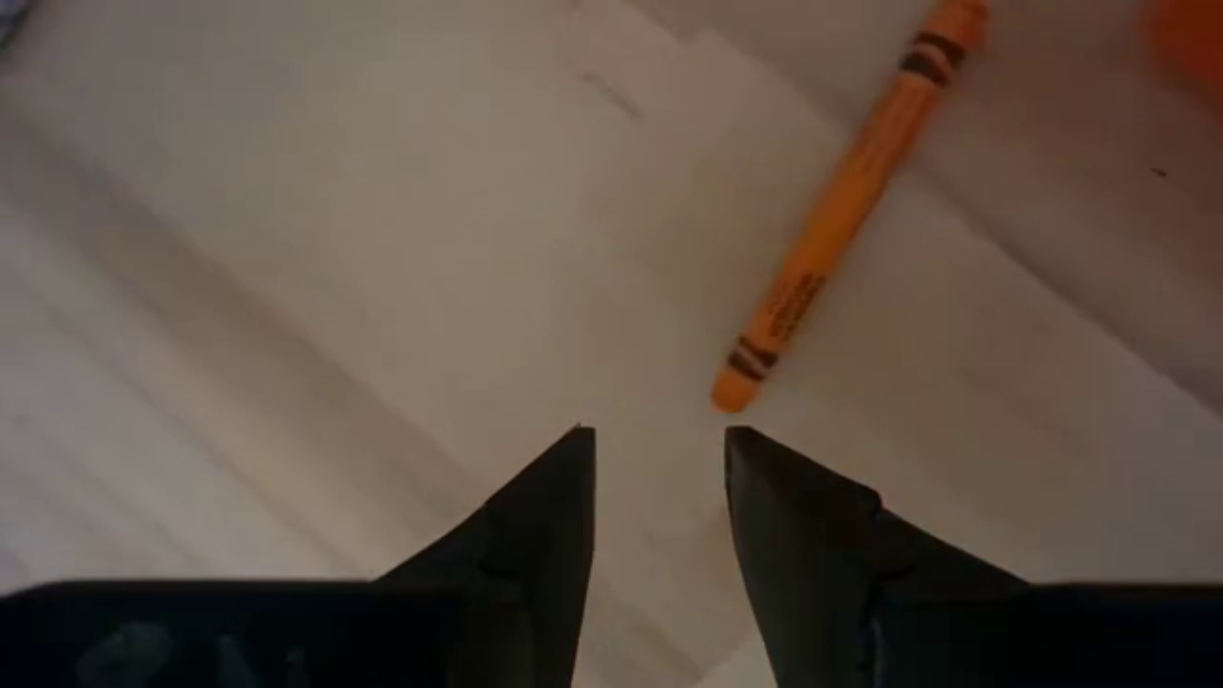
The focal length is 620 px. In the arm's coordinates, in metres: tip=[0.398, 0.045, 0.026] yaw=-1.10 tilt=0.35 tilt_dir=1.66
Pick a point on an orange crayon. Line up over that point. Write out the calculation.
Orange crayon: at (847, 201)
Spot straight below the gripper: (703, 411)
Error right in the image ≈ 0.026 m
Error up in the image ≈ 0.044 m
Image right, in the arm's axes = (cos(yaw), sin(yaw)) = (cos(-1.10), sin(-1.10)) = (0.454, -0.891)
Image up, in the arm's axes = (-sin(yaw), cos(yaw)) = (0.891, 0.454)
Move = error right × image right + error up × image up = 0.026 × (0.454, -0.891) + 0.044 × (0.891, 0.454) = (0.051, -0.003) m
Target = tip + move = (0.398, 0.045) + (0.051, -0.003) = (0.449, 0.042) m
Length of the move = √(0.051² + (-0.003)²) = 0.051 m
Lined up already (within 0.02 m)? 0.051 ≥ 0.02, so no
